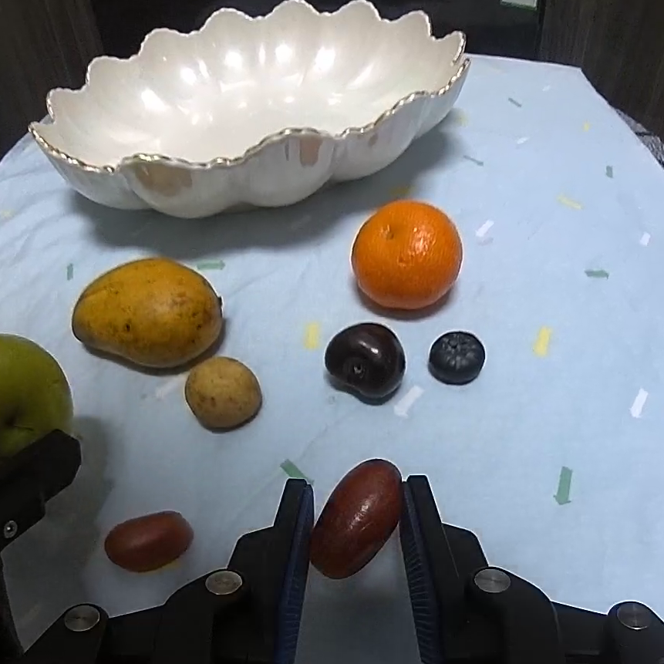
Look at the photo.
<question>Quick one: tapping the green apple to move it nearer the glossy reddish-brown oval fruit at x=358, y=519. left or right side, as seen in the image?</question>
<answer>Left</answer>
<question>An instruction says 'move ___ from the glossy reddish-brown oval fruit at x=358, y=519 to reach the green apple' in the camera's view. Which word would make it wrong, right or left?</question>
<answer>Right</answer>
